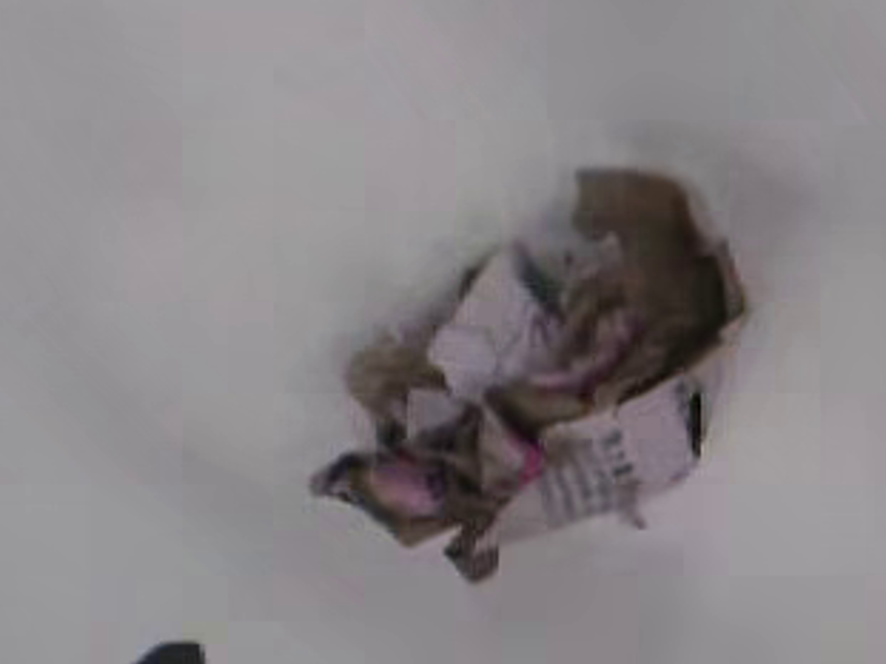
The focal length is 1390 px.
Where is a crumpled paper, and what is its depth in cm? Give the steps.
Location: (542, 391)
Edge pixels: (385, 528), (727, 248)
Size in the image = √((727 - 385)² + (528 - 248)²) = 442 px
Real size ≈ 5.3 cm
Depth = focal length × real size / size in the image = 1390 × 5.3 / 442 = 16.7 cm
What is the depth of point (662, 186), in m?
0.164
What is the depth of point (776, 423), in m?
0.182
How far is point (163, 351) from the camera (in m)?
0.179
